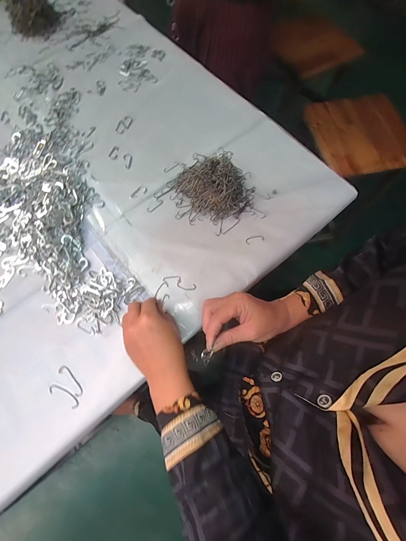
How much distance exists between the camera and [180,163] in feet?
1.647

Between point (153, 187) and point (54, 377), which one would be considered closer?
point (54, 377)

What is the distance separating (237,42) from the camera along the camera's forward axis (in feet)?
2.002

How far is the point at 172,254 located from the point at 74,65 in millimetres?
573

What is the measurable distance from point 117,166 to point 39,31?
0.508 m

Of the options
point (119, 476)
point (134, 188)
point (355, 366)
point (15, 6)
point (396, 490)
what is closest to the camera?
point (396, 490)

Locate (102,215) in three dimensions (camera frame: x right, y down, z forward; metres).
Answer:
(-0.195, -0.106, 0.467)

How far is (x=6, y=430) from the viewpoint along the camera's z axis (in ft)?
1.159

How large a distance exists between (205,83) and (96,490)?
5.164ft

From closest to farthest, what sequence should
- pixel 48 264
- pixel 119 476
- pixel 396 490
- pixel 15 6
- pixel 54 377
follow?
pixel 396 490 → pixel 54 377 → pixel 48 264 → pixel 15 6 → pixel 119 476

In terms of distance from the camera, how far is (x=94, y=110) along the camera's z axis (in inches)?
22.06

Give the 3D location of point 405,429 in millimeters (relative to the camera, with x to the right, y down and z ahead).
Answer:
(163, 128, 194)

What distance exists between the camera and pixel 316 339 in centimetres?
26.4

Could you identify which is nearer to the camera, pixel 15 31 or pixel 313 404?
pixel 313 404

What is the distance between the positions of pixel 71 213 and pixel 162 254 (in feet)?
0.617

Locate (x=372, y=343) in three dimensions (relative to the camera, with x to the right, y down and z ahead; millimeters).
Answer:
(153, 66, 218)

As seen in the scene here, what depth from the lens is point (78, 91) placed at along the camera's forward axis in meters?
0.576

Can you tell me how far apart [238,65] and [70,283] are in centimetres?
72.7

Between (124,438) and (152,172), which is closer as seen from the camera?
(152,172)

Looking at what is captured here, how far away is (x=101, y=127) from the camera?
1.788 ft

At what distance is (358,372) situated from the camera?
0.738ft

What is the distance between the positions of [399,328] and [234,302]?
0.545 feet

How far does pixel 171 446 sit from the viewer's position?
26.2 centimetres
